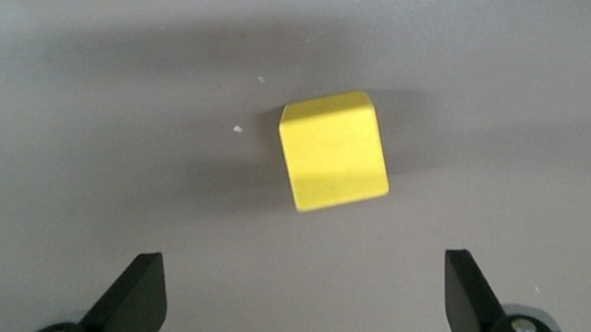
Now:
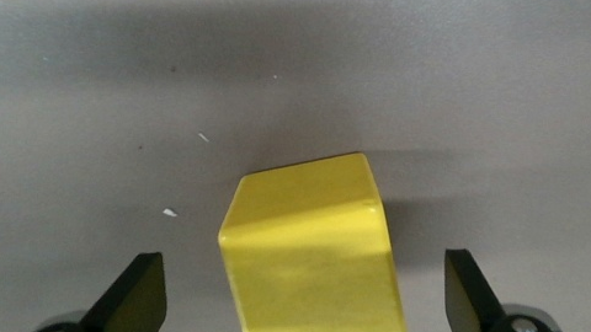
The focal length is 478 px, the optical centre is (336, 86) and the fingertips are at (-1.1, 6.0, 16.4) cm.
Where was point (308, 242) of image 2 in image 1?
[330, 130]
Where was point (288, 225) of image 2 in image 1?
[319, 120]
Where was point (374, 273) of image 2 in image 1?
[369, 149]
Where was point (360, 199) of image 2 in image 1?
[361, 105]
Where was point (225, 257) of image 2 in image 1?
[283, 138]
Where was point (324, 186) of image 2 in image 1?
[339, 103]
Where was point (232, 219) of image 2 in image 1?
[285, 117]
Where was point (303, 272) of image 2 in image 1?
[327, 148]
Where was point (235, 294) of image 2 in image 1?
[287, 160]
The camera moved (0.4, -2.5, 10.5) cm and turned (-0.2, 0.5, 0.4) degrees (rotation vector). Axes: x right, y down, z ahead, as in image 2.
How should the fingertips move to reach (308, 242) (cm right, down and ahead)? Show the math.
Match in image 1: (330, 130)
Lens distortion: small
Without the rotation = (330, 130) rotated by (0.2, -0.5, -0.4) degrees = (326, 128)
Parallax in y = 128 - 242 = -114 px
Pixels from centre = 128 - 86 = 42 px
Depth = (focal length × move down - pixels from centre × move ahead) / parallax = (478 × (-2.5) - 42 × 10.5) / (-114) = (-1195 - 441) / (-114) = -1636 / (-114) = 14.4 cm
Right of the camera = (x - centre x) × depth / focal length = (308 - 336) × 14.4 / 478 = -0.8 cm
Down from the camera = (y - centre y) × depth / focal length = (242 - 86) × 14.4 / 478 = 4.7 cm
Offset = (right, down, depth) - fingertips = (-0.8, 4.7, 14.4) - (-1.1, 6.0, 16.4) = (0.3, -1.3, -2.0) cm
Between the fingers? maybe
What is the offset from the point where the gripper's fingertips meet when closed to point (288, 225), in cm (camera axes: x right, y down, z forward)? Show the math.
Match in image 1: (319, 120)
Lens distortion: small
Without the rotation = (319, 120) rotated by (0.2, -0.5, -0.4) degrees = (315, 118)
Parallax in y = 118 - 225 = -107 px
Pixels from centre = 118 - 86 = 32 px
Depth = (focal length × move down - pixels from centre × move ahead) / parallax = (478 × (-2.5) - 32 × 10.5) / (-107) = (-1195 - 336) / (-107) = -1531 / (-107) = 14.3 cm
Right of the camera = (x - centre x) × depth / focal length = (288 - 336) × 14.3 / 478 = -1.4 cm
Down from the camera = (y - centre y) × depth / focal length = (225 - 86) × 14.3 / 478 = 4.2 cm
Offset = (right, down, depth) - fingertips = (-1.4, 4.2, 14.3) - (-1.1, 6.0, 16.4) = (-0.3, -1.8, -2.1) cm
Between the fingers? no
